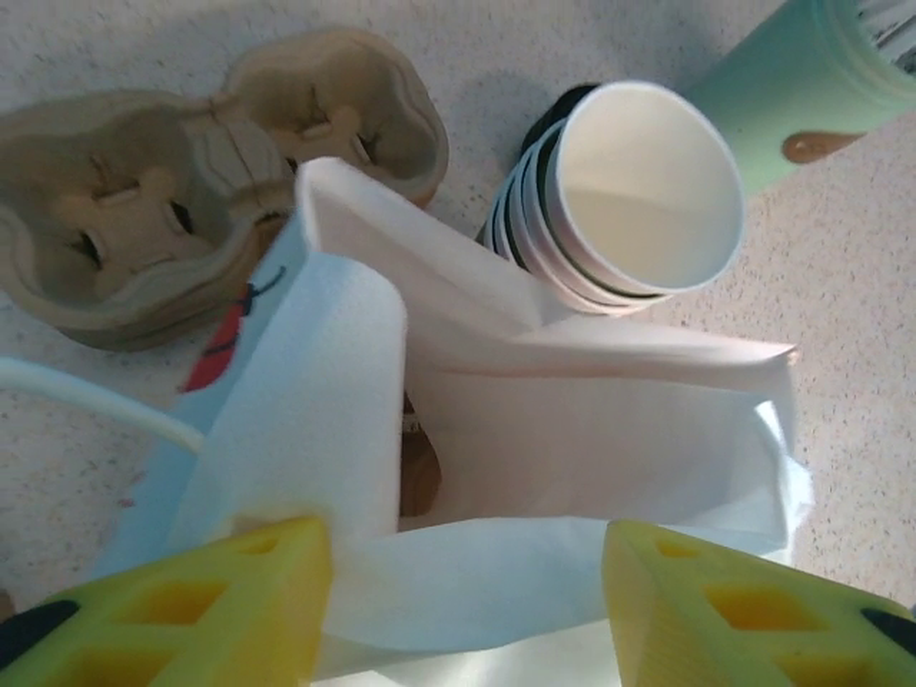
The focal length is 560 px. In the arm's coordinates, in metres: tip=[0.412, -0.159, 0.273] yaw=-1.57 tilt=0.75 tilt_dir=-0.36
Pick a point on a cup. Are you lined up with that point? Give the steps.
Cup: at (644, 196)
Spot straight below the gripper: (463, 546)
Gap right in the image: about 0.123 m
Gap up in the image: about 0.138 m
Image right, in the arm's axes = (cos(yaw), sin(yaw)) = (cos(-1.57), sin(-1.57)) = (0.001, -1.000)
Image up, in the arm's axes = (-sin(yaw), cos(yaw)) = (1.000, 0.001)
Move = gap right * image right + gap up * image up = 0.123 * (0.001, -1.000) + 0.138 * (1.000, 0.001) = (0.138, -0.123) m
New position = tip + move = (0.412, -0.159) + (0.138, -0.123) = (0.550, -0.282) m
Distance to move = sqrt(0.138^2 + (-0.123)^2) = 0.185 m
Lined up (within 0.02 m)? 0.185 >= 0.02, so no
